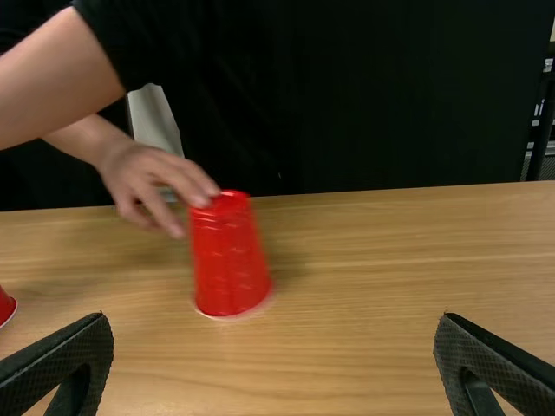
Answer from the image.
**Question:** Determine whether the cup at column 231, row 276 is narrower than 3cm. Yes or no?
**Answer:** no

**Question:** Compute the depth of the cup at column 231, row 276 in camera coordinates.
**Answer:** 34.2cm, roughly.

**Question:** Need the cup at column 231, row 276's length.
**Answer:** Probably 13.4cm.

